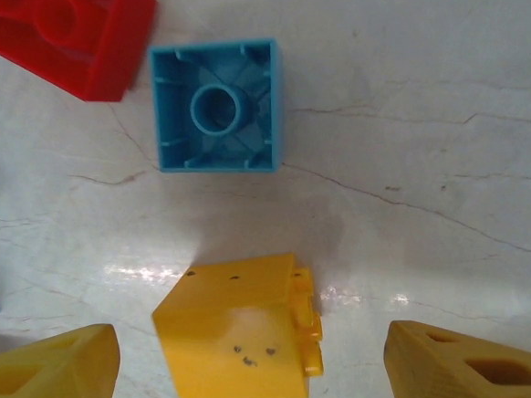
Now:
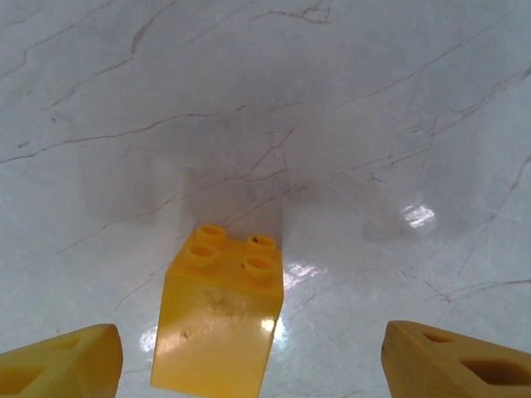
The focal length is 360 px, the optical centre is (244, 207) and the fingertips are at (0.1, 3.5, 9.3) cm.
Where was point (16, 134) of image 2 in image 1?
[394, 177]
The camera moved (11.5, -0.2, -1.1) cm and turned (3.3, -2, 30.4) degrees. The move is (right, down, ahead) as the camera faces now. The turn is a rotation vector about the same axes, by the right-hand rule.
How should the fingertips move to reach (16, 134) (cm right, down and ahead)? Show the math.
Match in image 1: (394, 177)
Lens distortion: small
Without the rotation = (394, 177) rotated by (-3.3, 2, -30.4) degrees = (376, 121)
Shift in x = 376 - 16 = 360 px
Pixels from centre = 376 - 244 = 132 px
Depth = (focal length * move right - pixels from centre * move ahead) / shift = (360 * 11.5 - 132 * (-1.1)) / 360 = (4140 - (-145.2)) / 360 = 4285.2 / 360 = 11.9 cm
Right of the camera = (x - centre x) * depth / focal length = (16 - 244) * 11.9 / 360 = -7.5 cm
Down from the camera = (y - centre y) * depth / focal length = (134 - 207) * 11.9 / 360 = -2.4 cm
From the fingertips = (right, down, depth) - fingertips = (-7.5, -2.4, 11.9) - (0.1, 3.5, 9.3) = (-7.6, -5.9, 2.6) cm
Would the fingertips close on that exact spot? no
